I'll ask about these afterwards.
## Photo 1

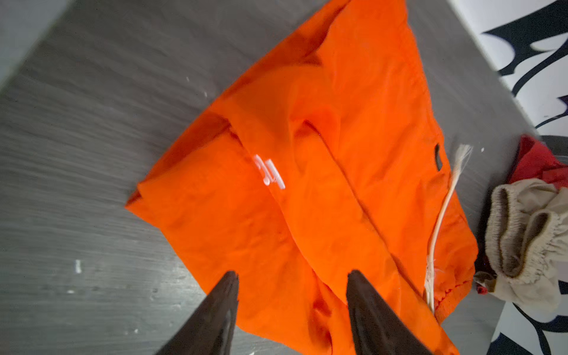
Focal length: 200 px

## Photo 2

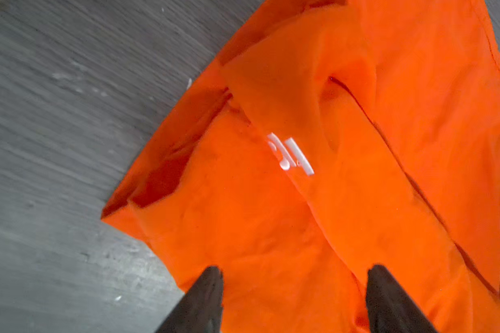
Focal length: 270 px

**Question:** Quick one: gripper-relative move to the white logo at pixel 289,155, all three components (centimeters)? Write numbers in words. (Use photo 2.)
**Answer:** zero centimetres to the right, zero centimetres up and seven centimetres forward

